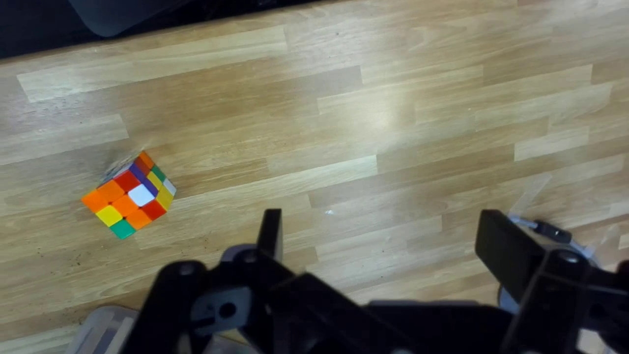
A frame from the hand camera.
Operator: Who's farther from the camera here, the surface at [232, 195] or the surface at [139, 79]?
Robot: The surface at [232, 195].
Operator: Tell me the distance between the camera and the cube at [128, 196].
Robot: About 34.5 centimetres from the camera.
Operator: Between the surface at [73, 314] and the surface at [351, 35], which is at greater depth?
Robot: That would be the surface at [73, 314].
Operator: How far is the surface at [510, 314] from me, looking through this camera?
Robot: That's 9.3 centimetres.
